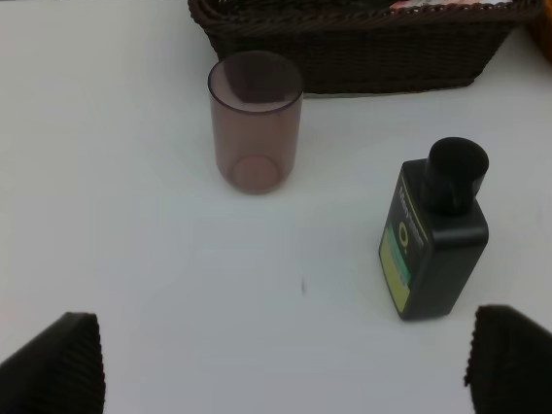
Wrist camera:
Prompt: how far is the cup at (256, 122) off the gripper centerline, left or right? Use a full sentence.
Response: The TCP must translate sideways to align with the cup at (256, 122), by 11 mm to the left.

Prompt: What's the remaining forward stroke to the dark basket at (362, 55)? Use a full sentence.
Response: In the gripper's forward direction, the gap from the tips to the dark basket at (362, 55) measures 402 mm.

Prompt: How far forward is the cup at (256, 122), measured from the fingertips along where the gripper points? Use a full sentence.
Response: The forward offset of the cup at (256, 122) from the gripper's fingertips along the gripper's axis is 286 mm.

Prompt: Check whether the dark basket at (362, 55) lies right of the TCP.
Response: yes

